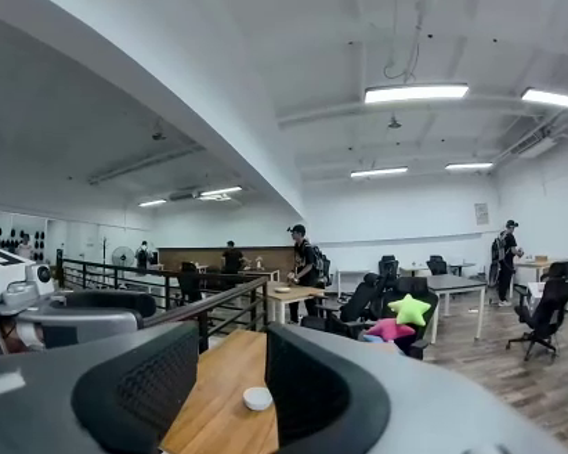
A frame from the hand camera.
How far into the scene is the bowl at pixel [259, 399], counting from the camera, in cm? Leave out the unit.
61.8
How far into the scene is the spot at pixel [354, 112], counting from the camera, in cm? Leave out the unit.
322.7
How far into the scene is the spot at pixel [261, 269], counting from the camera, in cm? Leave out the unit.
603.9
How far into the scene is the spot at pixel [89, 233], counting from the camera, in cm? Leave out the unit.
419.6
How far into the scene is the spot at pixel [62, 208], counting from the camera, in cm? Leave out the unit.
344.6
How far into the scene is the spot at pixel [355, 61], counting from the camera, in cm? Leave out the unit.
240.8
